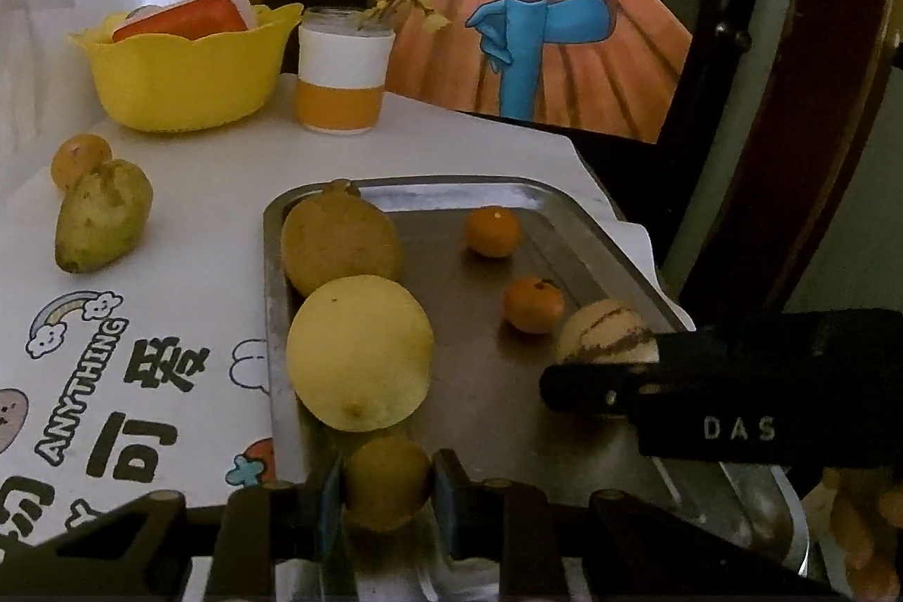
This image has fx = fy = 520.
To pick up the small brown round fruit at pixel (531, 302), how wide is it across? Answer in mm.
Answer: around 30 millimetres
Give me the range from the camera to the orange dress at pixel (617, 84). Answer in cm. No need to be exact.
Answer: around 79 centimetres
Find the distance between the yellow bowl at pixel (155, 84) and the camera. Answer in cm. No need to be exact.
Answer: around 34 centimetres
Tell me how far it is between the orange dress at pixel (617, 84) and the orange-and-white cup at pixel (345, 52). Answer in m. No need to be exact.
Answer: around 0.65 metres
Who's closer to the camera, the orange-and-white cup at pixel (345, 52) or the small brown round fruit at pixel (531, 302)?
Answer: the small brown round fruit
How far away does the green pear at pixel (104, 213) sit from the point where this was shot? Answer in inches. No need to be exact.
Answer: around 9 inches
